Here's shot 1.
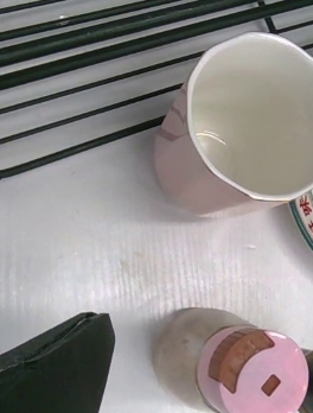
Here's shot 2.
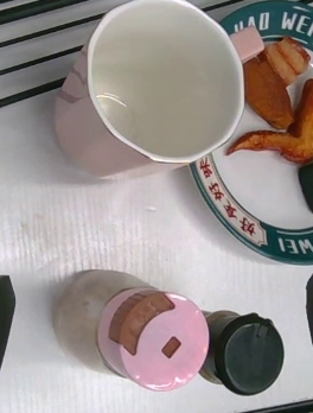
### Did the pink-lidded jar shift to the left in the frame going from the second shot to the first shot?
No.

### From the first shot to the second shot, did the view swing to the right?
Yes.

